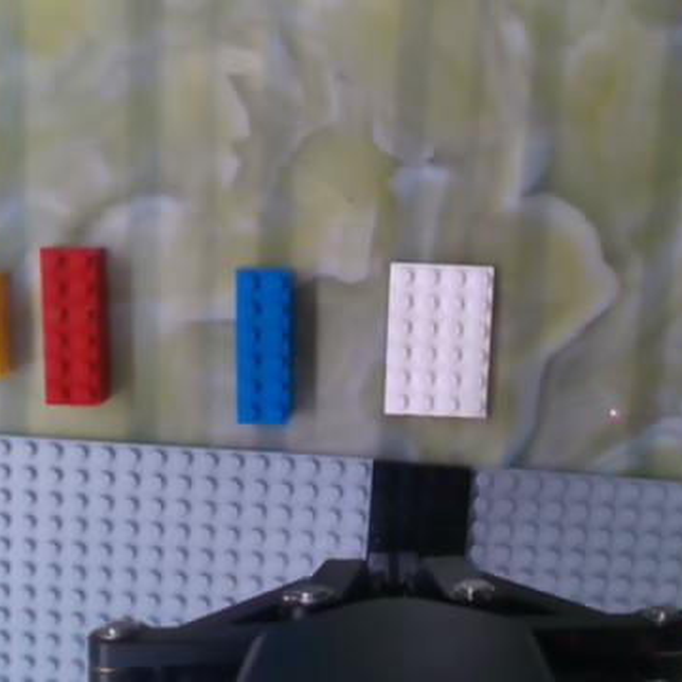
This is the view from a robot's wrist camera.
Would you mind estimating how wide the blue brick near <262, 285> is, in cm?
1.7
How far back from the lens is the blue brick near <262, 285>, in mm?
257
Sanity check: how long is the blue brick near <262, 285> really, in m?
0.047
